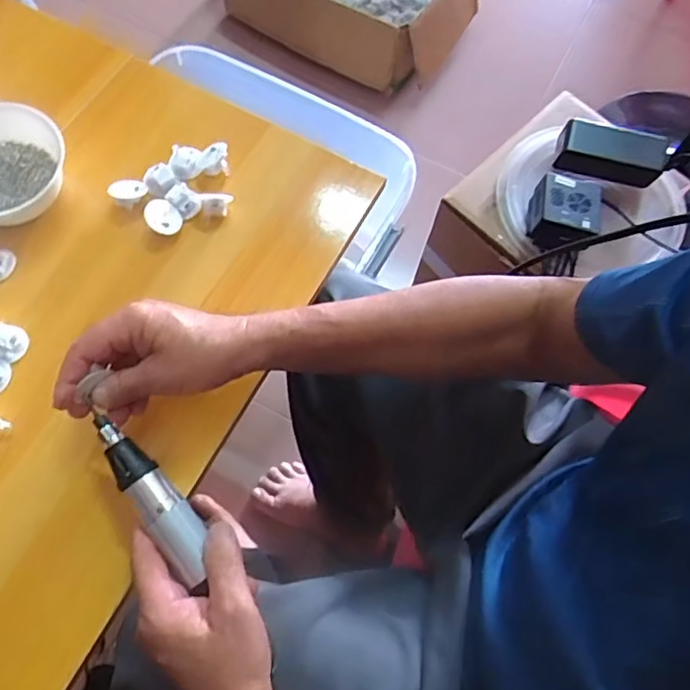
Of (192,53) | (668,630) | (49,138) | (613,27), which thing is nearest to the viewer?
(668,630)

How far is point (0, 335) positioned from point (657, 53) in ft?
4.427

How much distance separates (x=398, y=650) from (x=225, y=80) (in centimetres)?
83.7

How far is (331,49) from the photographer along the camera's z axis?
3.765 feet

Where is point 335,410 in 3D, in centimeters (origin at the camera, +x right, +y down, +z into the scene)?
(-1.0, 6.9, 61.1)

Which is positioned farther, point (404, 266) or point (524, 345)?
point (404, 266)

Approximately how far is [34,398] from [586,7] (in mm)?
1293

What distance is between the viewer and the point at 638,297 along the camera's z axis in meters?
0.338

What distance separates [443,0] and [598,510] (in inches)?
41.18

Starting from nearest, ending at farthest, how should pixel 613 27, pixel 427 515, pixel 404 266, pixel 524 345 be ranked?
pixel 524 345
pixel 427 515
pixel 404 266
pixel 613 27

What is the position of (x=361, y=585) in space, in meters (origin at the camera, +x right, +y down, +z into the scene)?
(0.015, 0.215, 0.526)

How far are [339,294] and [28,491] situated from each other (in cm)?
30.7

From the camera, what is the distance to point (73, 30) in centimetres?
58.9

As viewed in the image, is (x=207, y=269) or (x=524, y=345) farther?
(x=207, y=269)

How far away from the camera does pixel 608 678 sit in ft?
0.987

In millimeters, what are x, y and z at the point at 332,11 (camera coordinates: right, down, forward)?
(-23, -612, 1078)

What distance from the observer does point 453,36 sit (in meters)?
1.225

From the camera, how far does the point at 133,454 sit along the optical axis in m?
0.416

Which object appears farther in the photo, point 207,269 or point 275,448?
point 275,448

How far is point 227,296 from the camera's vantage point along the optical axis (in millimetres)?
551

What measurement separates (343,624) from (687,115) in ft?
3.552

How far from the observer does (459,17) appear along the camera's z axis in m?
1.174

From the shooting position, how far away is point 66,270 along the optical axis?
514 millimetres
